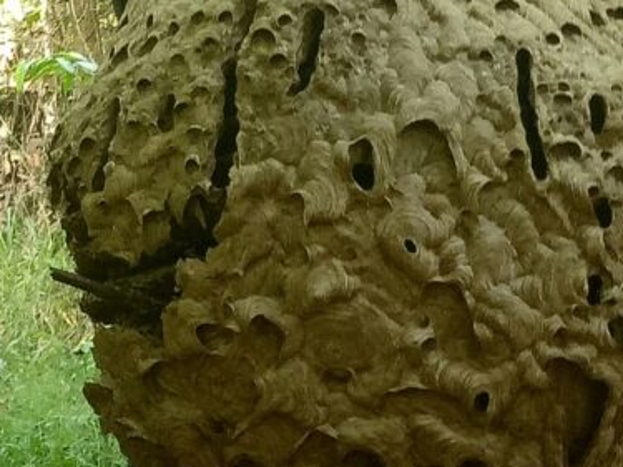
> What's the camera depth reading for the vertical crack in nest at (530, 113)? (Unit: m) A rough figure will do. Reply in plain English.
It's 2.0m away.
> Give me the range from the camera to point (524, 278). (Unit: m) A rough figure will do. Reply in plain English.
About 1.9m from the camera.
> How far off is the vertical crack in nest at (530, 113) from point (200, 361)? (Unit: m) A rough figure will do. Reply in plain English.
~0.5m
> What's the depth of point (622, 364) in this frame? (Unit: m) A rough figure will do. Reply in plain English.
Estimated at 2.0m.
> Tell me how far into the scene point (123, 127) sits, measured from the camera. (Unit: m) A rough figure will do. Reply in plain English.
Depth: 2.0m.
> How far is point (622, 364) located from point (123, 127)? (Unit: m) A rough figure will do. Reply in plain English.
~0.6m
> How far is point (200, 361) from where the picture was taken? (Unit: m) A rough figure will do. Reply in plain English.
2.0m or so.
